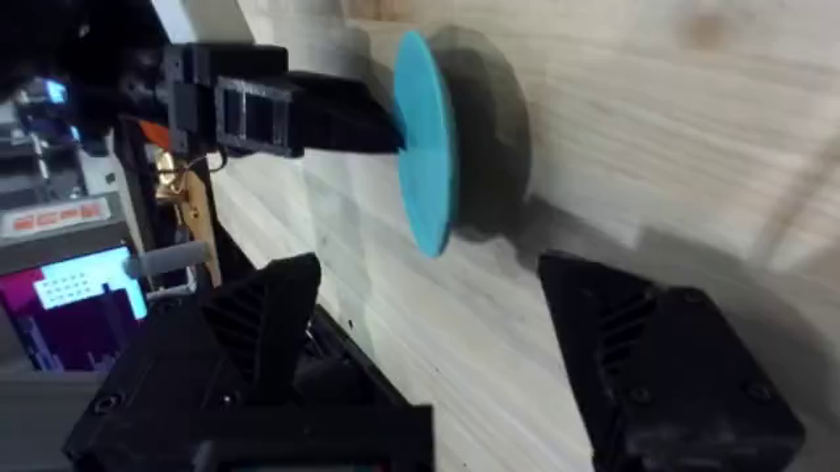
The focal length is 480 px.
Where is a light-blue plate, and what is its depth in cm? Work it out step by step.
Location: (427, 165)
Opposite edges: (419, 34), (434, 256)
Apparent size = √((434 − 419)² + (256 − 34)²) = 223 px
Physical size ≈ 10.6 cm
Distance from the camera = focal length × physical size / apparent size = 480 × 10.6 / 223 = 22.8 cm
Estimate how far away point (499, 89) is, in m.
0.228
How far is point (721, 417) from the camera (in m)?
0.136
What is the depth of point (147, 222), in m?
2.121
